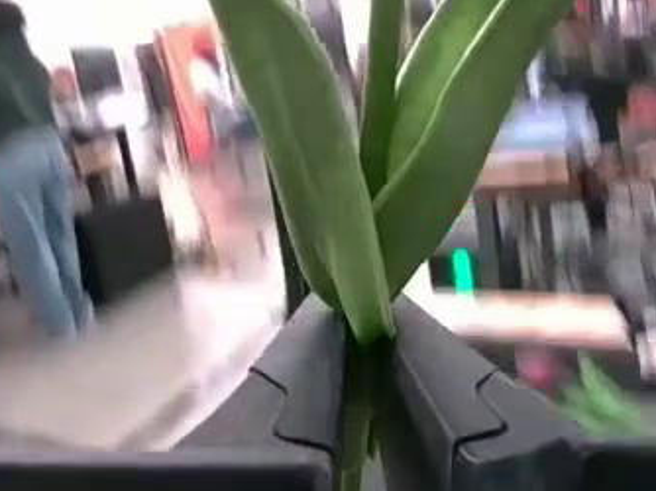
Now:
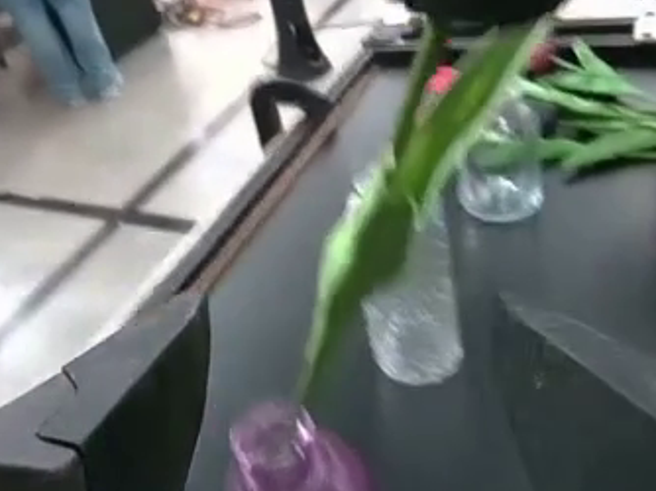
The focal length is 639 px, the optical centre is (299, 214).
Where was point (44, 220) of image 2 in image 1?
hidden
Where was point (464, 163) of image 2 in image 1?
out of view
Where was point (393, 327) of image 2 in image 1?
out of view
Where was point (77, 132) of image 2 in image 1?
[76, 368]
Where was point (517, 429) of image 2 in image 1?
on the gripper
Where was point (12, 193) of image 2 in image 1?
out of view
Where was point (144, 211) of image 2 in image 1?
hidden
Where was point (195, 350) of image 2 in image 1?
on the gripper
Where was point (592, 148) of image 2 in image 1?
out of view
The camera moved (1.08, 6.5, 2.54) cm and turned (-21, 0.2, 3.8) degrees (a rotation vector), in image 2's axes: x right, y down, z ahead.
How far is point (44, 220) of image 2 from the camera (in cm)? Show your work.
In image 1: hidden, so can't triangulate
Depth ~ 238.8 cm
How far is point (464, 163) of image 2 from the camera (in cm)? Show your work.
In image 1: out of view, so can't triangulate
Depth ~ 47.4 cm
